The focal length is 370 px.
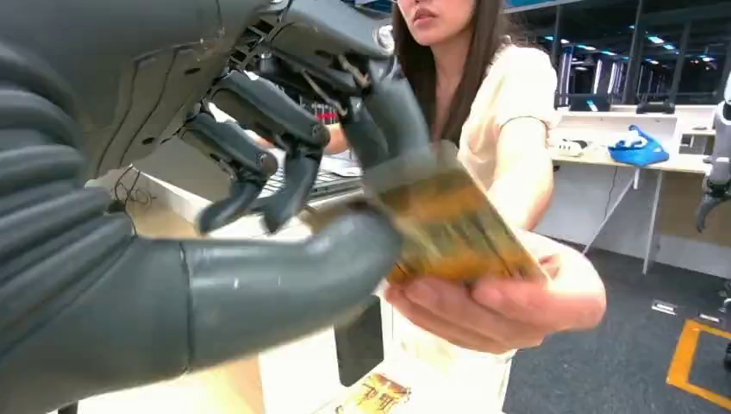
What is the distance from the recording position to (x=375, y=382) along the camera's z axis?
464 mm

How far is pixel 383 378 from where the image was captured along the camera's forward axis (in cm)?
47.1

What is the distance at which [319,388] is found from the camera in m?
0.42

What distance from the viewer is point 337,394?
446mm

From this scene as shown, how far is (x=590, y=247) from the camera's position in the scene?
2437 mm

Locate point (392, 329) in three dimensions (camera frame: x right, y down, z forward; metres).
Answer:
(0.024, 0.157, 0.500)

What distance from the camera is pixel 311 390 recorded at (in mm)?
416

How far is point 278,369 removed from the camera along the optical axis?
38.0 centimetres

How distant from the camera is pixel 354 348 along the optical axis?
0.33m
